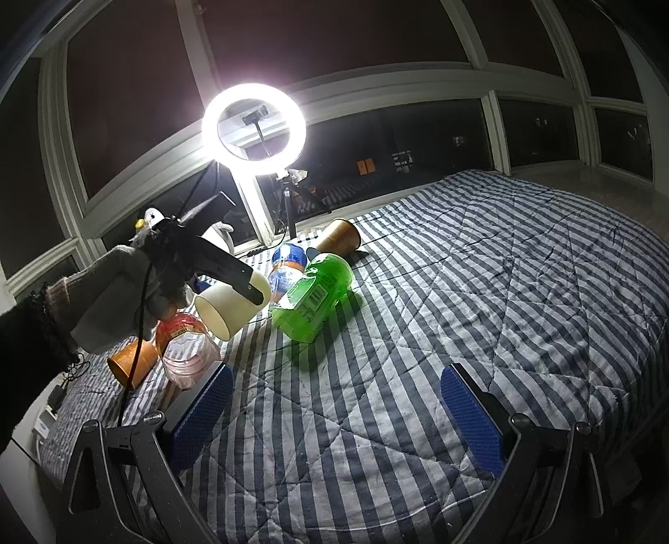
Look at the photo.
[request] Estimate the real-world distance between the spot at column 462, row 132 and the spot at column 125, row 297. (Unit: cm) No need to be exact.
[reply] 102 cm.
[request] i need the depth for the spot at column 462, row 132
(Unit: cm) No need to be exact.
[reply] 71 cm.
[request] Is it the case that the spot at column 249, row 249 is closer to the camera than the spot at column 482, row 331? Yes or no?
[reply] No.
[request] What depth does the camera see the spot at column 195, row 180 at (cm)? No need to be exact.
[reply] 69 cm.
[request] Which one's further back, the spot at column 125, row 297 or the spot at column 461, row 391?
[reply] The spot at column 125, row 297.
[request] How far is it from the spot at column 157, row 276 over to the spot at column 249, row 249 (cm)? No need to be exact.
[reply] 59 cm.
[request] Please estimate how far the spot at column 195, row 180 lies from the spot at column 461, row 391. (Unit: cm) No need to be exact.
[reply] 88 cm.
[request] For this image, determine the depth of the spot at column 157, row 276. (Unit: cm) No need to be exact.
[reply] 23 cm.
